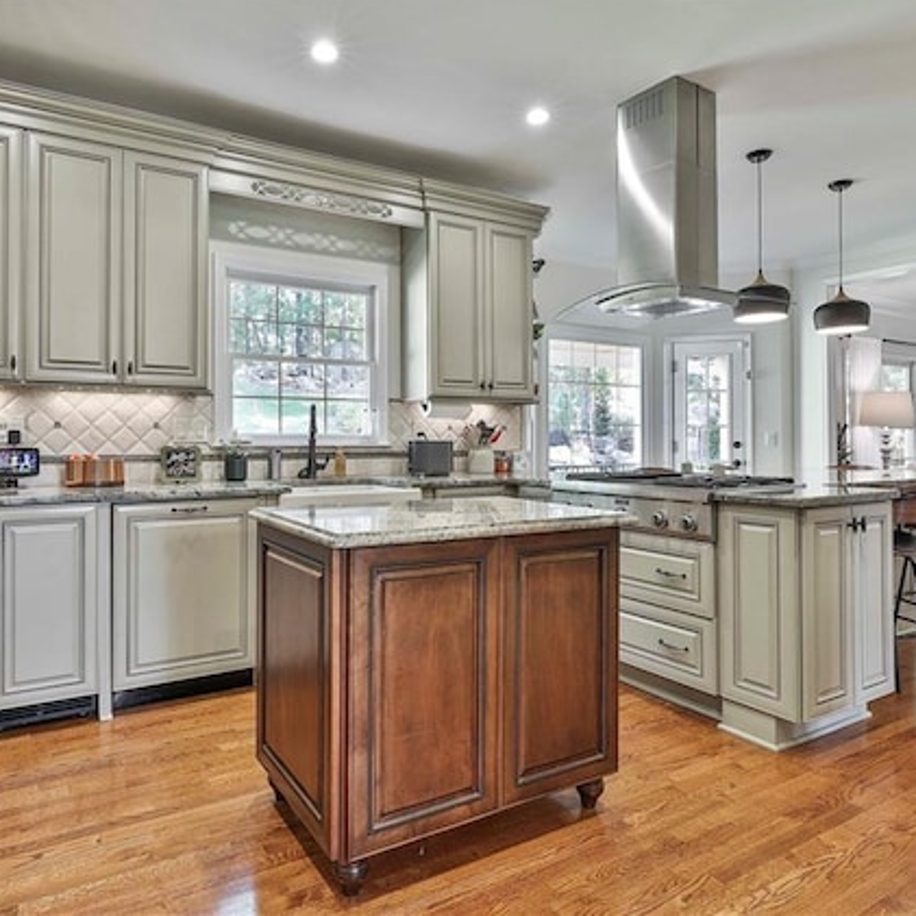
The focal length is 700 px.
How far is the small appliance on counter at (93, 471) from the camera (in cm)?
336.7
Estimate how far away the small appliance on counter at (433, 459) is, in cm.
430.9
